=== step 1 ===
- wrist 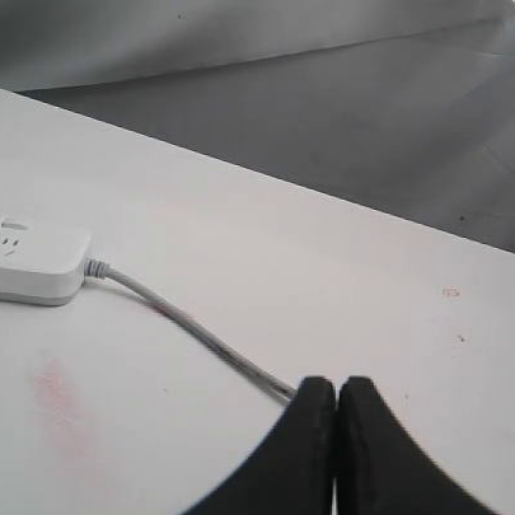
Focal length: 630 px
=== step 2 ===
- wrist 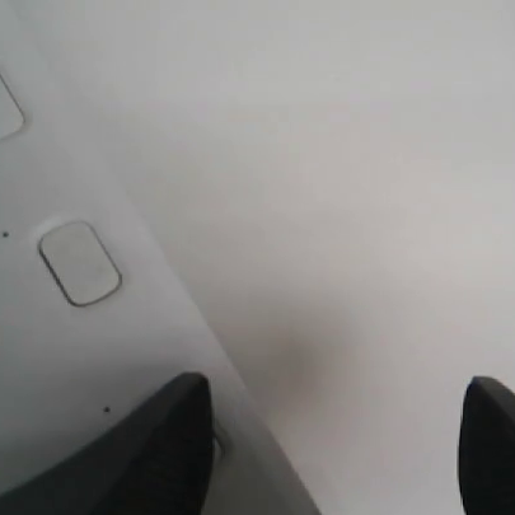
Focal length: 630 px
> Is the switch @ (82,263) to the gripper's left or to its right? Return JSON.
{"estimate": "left"}
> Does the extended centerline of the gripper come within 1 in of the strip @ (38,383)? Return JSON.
{"estimate": false}
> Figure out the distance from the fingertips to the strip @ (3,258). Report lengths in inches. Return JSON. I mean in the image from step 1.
{"estimate_in": 14.2}
